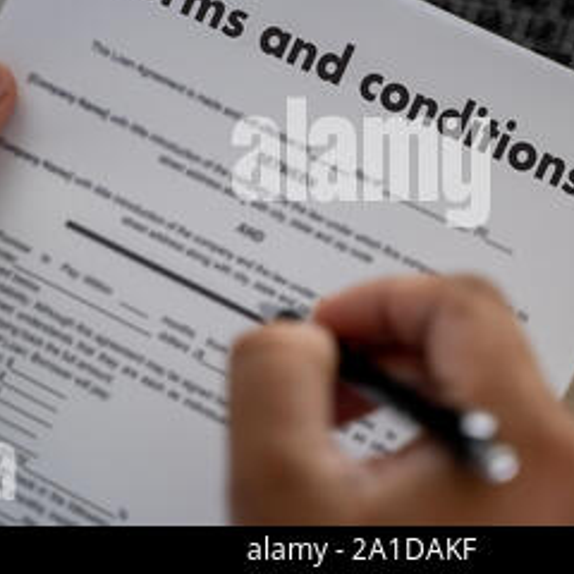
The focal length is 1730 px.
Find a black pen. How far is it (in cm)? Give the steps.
Location: (431, 414)
Opposite edges: (273, 314), (517, 472)
Apparent size = sqrt((517 - 273)^2 + (472 - 314)^2) = 291 px
Physical size: about 7.0 cm
Depth = focal length * physical size / apparent size = 1730 * 7.0 / 291 = 41.6 cm
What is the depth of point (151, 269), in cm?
53.8
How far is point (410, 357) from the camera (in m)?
0.465
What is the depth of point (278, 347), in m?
0.433
